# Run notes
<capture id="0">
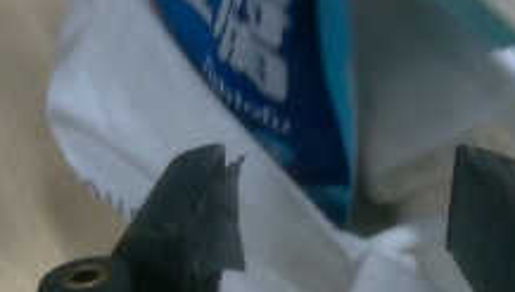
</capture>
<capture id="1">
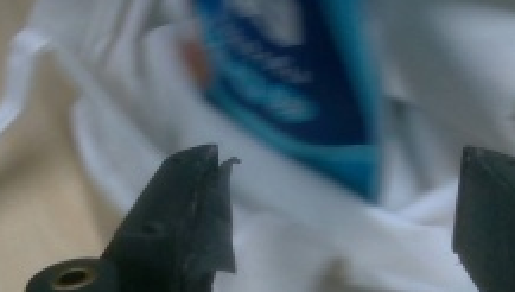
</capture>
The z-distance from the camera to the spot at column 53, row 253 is 24.6cm.
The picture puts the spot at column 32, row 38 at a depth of 32.3cm.
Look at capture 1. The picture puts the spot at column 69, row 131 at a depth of 28.7cm.
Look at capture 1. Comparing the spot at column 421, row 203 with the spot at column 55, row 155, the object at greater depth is the spot at column 55, row 155.
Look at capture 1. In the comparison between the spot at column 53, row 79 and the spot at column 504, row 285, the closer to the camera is the spot at column 504, row 285.
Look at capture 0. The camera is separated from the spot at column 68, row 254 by 25.1cm.
